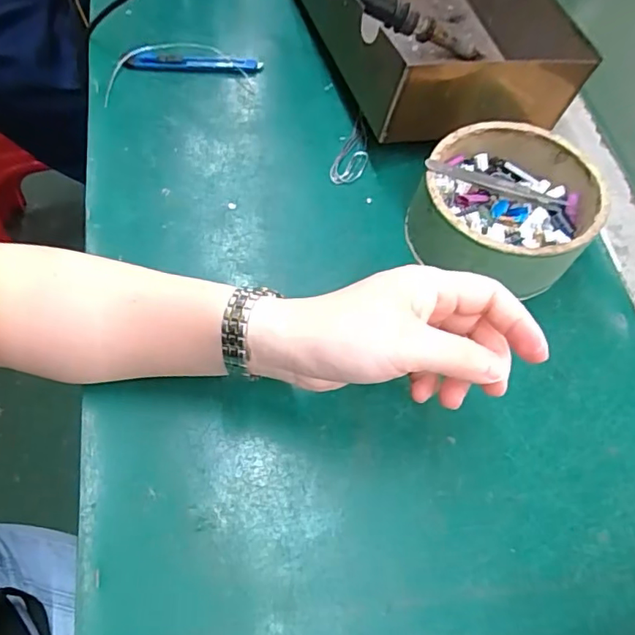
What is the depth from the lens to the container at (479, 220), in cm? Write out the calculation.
Opposite edges: (426, 159), (604, 225)
Physical size parallel to the image plane ≈ 13.7 cm
Size in the image = √((604 − 426)² + (225 − 159)²) = 190 px
Focal length ≈ 520 px
Depth = focal length × physical size ÷ size in the image = 520 × 13.7 ÷ 190 = 37.5 cm
